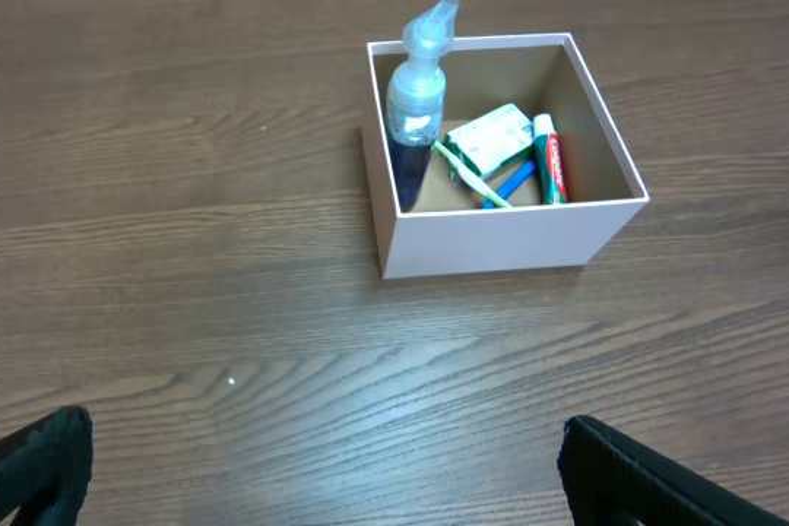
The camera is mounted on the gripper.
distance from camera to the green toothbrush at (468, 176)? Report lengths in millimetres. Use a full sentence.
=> The green toothbrush at (468, 176) sits 446 millimeters from the camera.
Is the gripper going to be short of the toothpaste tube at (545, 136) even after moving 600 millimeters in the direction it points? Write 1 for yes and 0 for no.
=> 0
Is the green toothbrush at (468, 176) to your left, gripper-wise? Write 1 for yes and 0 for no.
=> 0
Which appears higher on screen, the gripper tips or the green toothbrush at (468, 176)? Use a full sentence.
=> In the shot, the green toothbrush at (468, 176) appears higher than the gripper tips.
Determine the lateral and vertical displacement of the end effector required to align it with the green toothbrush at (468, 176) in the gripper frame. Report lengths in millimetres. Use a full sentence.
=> To center the green toothbrush at (468, 176) on the tool axis, the gripper moves 128 millimeters to the right and 50 millimeters down.
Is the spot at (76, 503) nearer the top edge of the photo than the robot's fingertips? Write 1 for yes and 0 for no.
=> 0.
